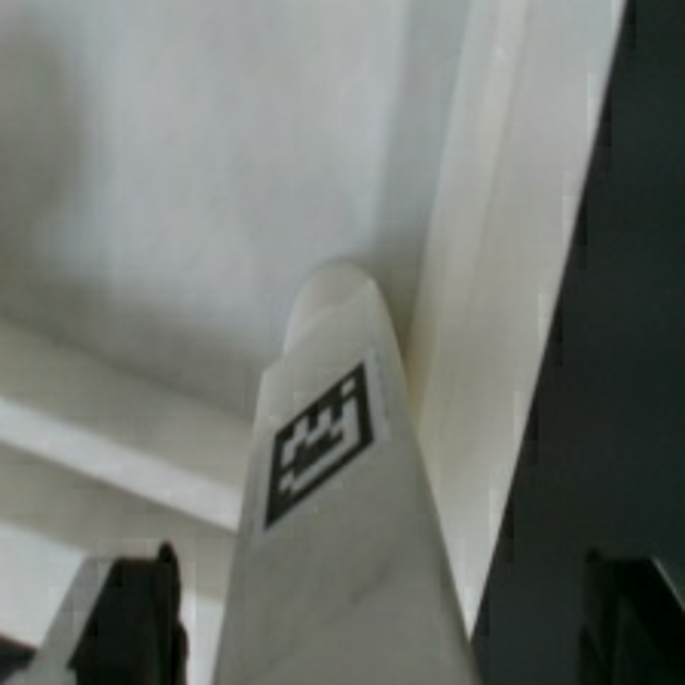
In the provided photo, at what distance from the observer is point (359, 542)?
6.5cm

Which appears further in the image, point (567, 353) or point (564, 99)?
point (567, 353)

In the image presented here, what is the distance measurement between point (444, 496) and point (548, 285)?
41 millimetres

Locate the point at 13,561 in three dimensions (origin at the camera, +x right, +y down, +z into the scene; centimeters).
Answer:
(-8.7, 3.3, 12.6)

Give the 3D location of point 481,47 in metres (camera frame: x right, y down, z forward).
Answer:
(0.033, -0.040, 0.118)

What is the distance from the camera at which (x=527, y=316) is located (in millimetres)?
123

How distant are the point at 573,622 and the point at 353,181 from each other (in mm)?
121

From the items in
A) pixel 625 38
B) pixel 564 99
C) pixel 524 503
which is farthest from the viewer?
pixel 524 503

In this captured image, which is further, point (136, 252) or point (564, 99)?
point (136, 252)

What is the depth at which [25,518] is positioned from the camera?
5.05 inches

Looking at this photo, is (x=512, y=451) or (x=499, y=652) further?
(x=499, y=652)

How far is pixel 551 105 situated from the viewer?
0.374 feet

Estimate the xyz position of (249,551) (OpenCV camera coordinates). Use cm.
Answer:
(-1.5, 1.9, 7.5)

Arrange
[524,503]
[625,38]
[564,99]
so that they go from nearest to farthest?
[564,99] < [625,38] < [524,503]

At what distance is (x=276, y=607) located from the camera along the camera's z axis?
6.5 centimetres

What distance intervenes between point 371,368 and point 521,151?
5.1 centimetres

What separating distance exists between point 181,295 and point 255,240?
0.024m

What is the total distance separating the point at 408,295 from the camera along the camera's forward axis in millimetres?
147

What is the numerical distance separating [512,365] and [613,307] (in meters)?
0.050

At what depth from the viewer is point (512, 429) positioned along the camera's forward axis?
0.129 m

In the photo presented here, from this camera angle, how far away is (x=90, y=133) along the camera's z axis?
133mm

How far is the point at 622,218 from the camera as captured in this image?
0.484ft

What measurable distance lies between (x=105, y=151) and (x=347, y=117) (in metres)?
0.067
